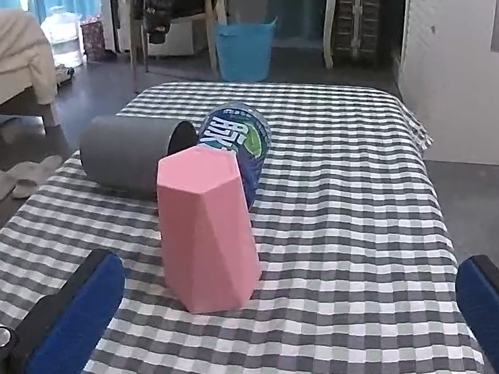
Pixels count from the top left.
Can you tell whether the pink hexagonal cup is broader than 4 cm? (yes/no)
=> yes
